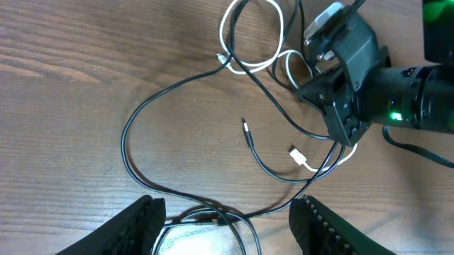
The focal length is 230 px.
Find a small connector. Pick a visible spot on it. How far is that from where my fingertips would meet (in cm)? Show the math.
Where the fingertips would meet: pixel (226, 209), depth ~ 9.5 cm
Small connector: pixel (296, 155), depth ~ 34.9 cm
Ahead = object depth - fingertip depth = 34.9 - 9.5 = 25.4 cm
Right of the fingertips ~ 10.4 cm
Down from the fingertips ~ 0.8 cm
Total distance = sqrt(ahead**2 + right**2 + down**2) = sqrt(25.4**2 + 10.4**2 + 0.8**2) = 27.5 cm
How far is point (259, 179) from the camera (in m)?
0.332
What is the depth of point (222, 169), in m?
0.318
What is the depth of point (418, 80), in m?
0.190
